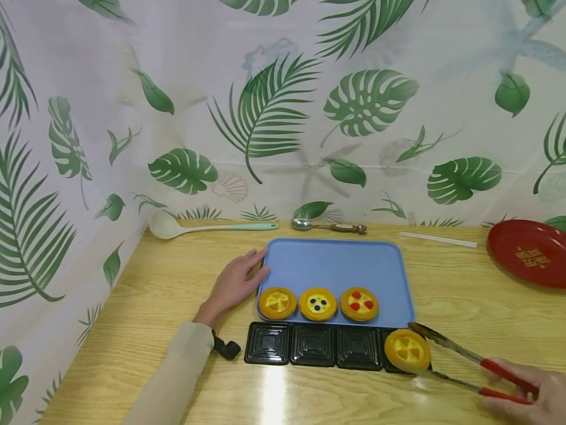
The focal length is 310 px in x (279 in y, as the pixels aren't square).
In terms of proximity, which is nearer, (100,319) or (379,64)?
(379,64)

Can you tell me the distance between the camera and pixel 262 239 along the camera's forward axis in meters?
0.736

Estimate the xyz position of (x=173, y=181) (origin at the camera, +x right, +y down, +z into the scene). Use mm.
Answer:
(-249, -79, 704)

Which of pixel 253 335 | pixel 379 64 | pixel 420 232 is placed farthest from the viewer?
pixel 420 232

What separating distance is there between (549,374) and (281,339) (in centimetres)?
39.4

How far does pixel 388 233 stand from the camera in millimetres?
739

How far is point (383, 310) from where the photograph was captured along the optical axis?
0.586 metres

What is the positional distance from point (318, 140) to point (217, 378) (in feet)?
1.647

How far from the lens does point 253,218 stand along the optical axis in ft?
2.558

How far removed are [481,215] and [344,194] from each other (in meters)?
0.334

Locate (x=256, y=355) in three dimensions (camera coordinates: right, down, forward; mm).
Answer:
(-47, 283, 548)

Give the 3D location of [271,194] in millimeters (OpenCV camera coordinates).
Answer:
(-27, -46, 715)

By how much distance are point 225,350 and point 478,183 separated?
2.020 feet

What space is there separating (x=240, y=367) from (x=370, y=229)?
1.429 ft

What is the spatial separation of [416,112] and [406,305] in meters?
0.395

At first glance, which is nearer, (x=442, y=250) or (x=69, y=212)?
(x=69, y=212)

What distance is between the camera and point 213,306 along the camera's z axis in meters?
0.582

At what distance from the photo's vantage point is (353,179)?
0.648 metres

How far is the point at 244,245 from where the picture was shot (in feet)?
2.397

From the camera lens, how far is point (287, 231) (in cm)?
77.2

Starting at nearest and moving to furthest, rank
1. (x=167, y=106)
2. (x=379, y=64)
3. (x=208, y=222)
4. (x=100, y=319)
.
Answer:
(x=379, y=64), (x=167, y=106), (x=100, y=319), (x=208, y=222)

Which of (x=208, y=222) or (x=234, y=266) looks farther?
(x=208, y=222)

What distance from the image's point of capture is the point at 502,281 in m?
0.627
